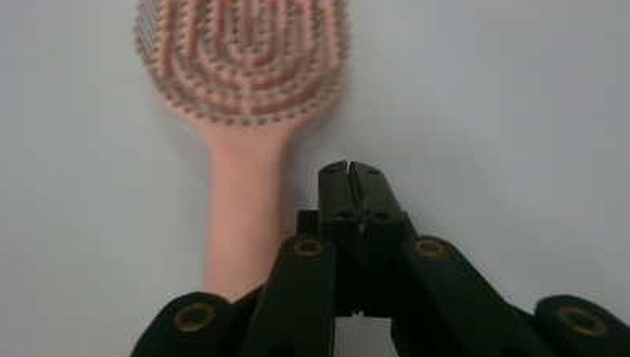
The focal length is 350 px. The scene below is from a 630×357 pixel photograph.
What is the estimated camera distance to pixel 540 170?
0.137m

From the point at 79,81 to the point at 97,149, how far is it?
0.028 meters

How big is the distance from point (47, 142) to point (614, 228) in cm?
20.9

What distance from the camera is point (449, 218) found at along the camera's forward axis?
128 mm

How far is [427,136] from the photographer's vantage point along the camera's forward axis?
13.6 cm

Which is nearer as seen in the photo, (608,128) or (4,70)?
(4,70)

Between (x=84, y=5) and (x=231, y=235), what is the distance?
112mm

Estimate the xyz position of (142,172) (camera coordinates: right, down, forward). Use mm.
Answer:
(-59, -2, 120)

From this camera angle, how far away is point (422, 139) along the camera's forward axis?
13.5 cm

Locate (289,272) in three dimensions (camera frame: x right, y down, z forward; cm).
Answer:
(-0.5, 1.7, 6.4)

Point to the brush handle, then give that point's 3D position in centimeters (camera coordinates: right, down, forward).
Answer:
(247, 199), at (-1.9, 0.6, 10.1)

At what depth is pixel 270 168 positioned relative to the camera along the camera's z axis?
10.5 centimetres

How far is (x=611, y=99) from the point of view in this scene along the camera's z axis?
15.0 centimetres

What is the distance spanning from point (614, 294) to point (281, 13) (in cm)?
16.0

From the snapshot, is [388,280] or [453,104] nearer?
[388,280]

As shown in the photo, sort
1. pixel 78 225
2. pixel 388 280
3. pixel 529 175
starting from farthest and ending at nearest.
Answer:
pixel 529 175, pixel 78 225, pixel 388 280

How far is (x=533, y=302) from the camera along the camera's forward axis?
12.3 centimetres

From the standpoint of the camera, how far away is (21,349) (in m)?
0.103
